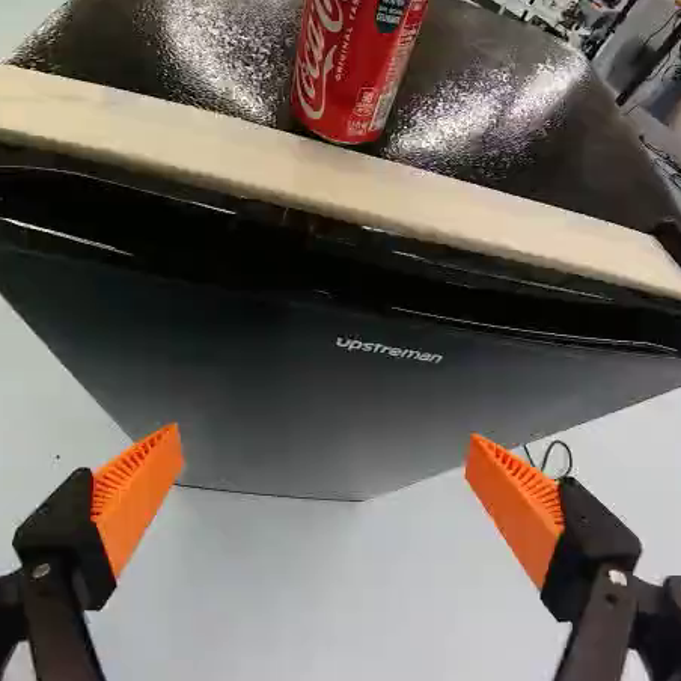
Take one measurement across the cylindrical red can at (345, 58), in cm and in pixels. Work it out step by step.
Real size ≈ 5.7 cm
Endpoints: (297, 51), (405, 67)
Size in pixels = √((405 - 297)² + (67 - 51)²) = 109 px
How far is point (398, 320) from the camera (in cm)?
20.4
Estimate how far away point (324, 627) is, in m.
0.781
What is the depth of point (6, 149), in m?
0.159
